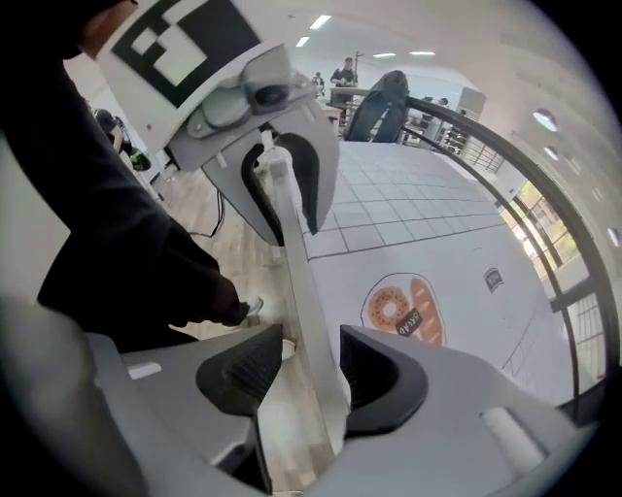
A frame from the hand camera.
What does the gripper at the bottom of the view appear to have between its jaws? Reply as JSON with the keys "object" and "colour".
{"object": "long thin strip", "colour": "whitish"}
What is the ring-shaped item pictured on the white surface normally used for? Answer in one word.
Eating
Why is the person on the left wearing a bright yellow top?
It isn't yellow; their clothing is black.
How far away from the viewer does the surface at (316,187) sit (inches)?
4.6 inches
